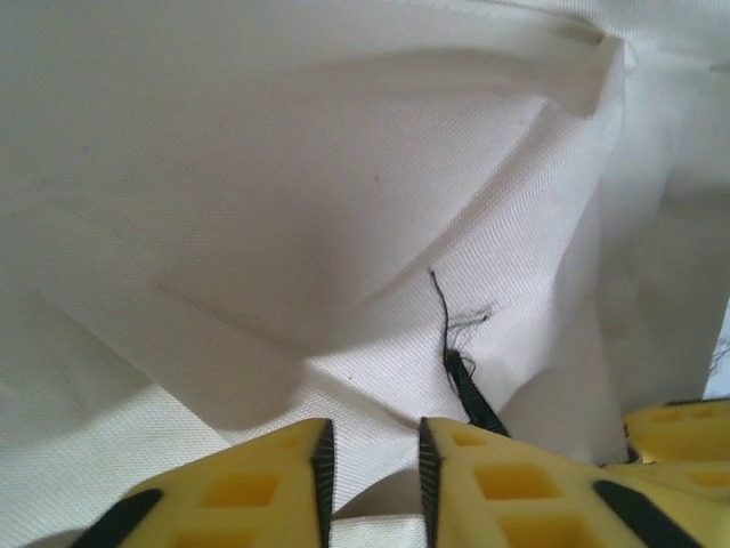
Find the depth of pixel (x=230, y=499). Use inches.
2.8 in, roughly.
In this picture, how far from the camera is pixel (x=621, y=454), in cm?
16.0 cm from the camera.
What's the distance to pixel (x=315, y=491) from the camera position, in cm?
Roughly 7.6 cm.
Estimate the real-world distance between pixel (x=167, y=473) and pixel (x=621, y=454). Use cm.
Approximately 15.7 cm.
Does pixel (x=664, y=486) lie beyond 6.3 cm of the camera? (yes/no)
Yes
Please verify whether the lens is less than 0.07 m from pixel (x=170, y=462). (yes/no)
No
